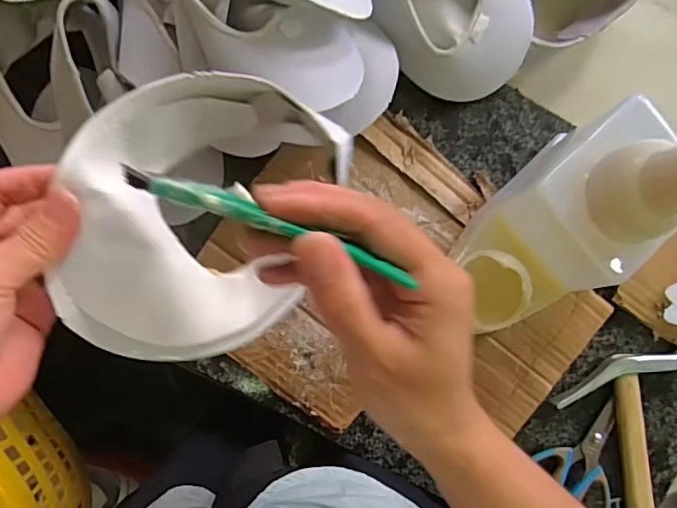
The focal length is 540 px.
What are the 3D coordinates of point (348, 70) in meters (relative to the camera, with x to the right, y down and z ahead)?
(0.008, -0.136, 0.437)

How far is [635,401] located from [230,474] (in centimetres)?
39.1

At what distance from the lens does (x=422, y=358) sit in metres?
0.216

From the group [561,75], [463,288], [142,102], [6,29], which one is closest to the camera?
[463,288]

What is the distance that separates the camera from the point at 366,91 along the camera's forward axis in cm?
46.7

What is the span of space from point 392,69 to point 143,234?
0.274m

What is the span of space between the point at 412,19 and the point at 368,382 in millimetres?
344

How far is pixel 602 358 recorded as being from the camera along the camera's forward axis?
52.1cm

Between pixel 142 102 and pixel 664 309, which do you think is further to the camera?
pixel 664 309

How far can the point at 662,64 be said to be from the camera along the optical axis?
57.2cm

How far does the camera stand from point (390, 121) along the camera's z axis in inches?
20.45

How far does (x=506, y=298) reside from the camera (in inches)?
18.10

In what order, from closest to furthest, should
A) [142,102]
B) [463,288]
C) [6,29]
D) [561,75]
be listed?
1. [463,288]
2. [142,102]
3. [6,29]
4. [561,75]

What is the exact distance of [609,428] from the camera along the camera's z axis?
508 mm

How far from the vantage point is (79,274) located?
27.6 centimetres

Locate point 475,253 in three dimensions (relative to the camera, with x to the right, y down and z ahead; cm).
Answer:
(12.1, 0.2, 47.7)

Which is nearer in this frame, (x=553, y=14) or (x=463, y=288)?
(x=463, y=288)

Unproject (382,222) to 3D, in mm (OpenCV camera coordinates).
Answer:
(18, -11, 218)

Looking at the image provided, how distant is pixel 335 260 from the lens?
20.7 cm

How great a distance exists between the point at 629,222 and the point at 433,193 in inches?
7.13

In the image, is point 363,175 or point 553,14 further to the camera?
point 553,14

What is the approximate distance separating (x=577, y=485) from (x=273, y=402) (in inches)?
12.24

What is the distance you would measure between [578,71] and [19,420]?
712 mm
